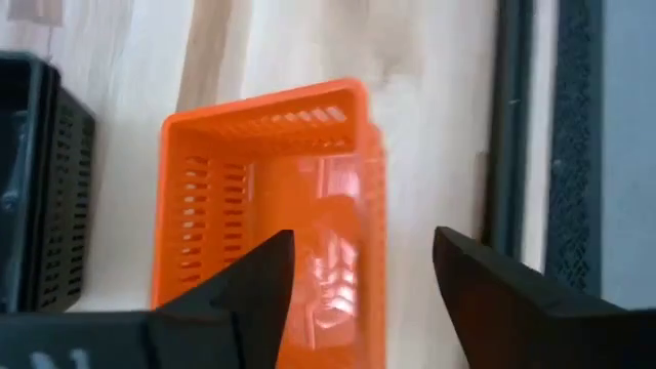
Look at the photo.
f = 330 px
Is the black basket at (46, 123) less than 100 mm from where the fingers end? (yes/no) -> no
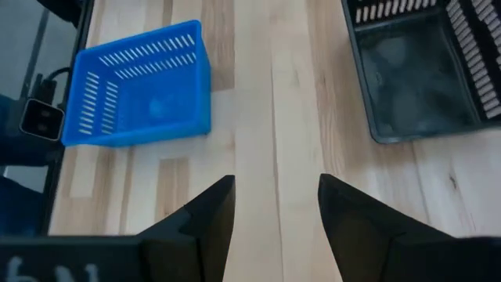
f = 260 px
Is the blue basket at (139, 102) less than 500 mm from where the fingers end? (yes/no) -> yes
